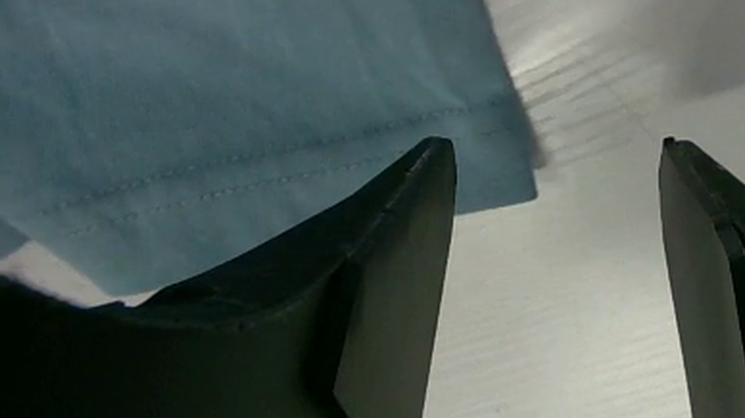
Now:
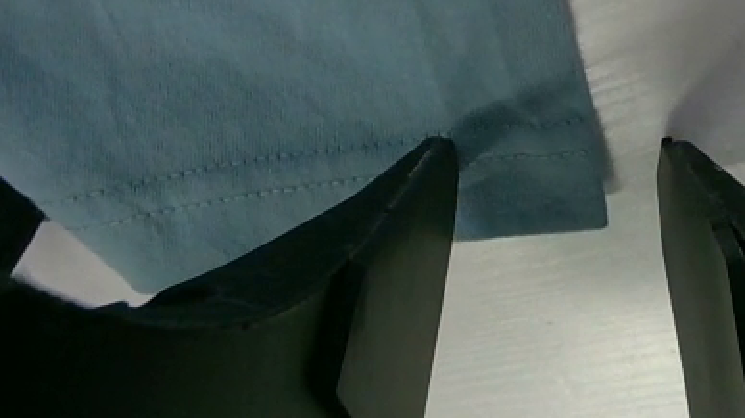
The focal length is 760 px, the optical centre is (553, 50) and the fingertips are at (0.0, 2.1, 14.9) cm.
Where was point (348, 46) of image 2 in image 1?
[288, 52]
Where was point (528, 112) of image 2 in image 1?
[455, 98]
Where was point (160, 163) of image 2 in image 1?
[121, 173]
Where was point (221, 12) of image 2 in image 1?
[170, 30]
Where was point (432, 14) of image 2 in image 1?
[362, 16]
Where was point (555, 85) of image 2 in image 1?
[477, 71]
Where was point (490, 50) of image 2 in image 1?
[416, 44]
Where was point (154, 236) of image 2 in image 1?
[119, 242]
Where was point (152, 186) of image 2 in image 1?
[115, 195]
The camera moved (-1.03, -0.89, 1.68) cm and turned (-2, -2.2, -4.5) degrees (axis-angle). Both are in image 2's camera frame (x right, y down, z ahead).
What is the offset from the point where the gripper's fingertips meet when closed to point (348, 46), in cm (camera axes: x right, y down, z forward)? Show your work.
In image 1: (288, 52)
Lens distortion: small
Corrected for the turn = (288, 52) rotated by (2, 2.2, 4.5) degrees = (322, 6)
Parallax in y = 6 − 46 = -40 px
Pixels from centre = 6 − 50 = -44 px
Depth = (focal length × move down − pixels from centre × move ahead) / parallax = (760 × (-0.89) − (-44) × 1.68) / (-40) = (-676.4 − (-73.92)) / (-40) = -602.48 / (-40) = 15.1 cm
Right of the camera = (x − centre x) × depth / focal length = (348 − 553) × 15.1 / 760 = -4.1 cm
Down from the camera = (y − centre y) × depth / focal length = (46 − 50) × 15.1 / 760 = -0.1 cm
From the fingertips = (right, down, depth) − fingertips = (-4.1, -0.1, 15.1) − (0.0, 2.1, 14.9) = (-4.1, -2.2, 0.2) cm
Between the fingers? no
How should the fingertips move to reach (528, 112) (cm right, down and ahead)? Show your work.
In image 1: (455, 98)
Lens distortion: small
Corrected for the turn = (455, 98) rotated by (2, 2.2, 4.5) degrees = (482, 65)
Parallax in y = 65 − 112 = -47 px
Pixels from centre = 65 − 50 = 15 px
Depth = (focal length × move down − pixels from centre × move ahead) / parallax = (760 × (-0.89) − 15 × 1.68) / (-47) = (-676.4 − 25.2) / (-47) = -701.6 / (-47) = 14.9 cm
Right of the camera = (x − centre x) × depth / focal length = (528 − 553) × 14.9 / 760 = -0.5 cm
Down from the camera = (y − centre y) × depth / focal length = (112 − 50) × 14.9 / 760 = 1.2 cm
From the fingertips = (right, down, depth) − fingertips = (-0.5, 1.2, 14.9) − (0.0, 2.1, 14.9) = (-0.5, -0.9, 0.0) cm
Between the fingers? maybe
